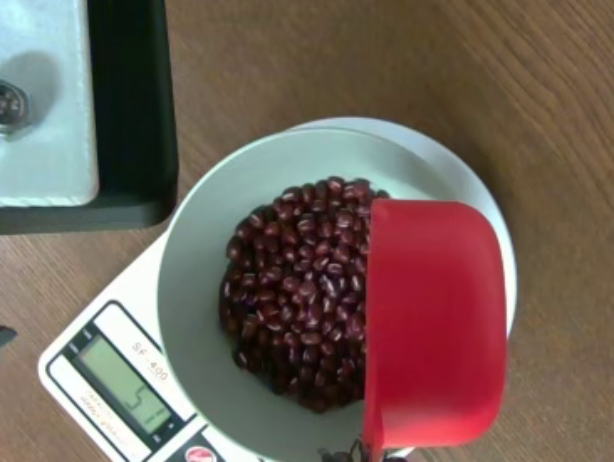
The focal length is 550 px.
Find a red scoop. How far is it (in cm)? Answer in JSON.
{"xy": [435, 276], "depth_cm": 9.9}
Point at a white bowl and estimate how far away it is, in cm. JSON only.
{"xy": [297, 157], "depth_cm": 20.3}
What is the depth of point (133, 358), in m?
0.259
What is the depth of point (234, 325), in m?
0.227
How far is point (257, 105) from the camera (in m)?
0.272
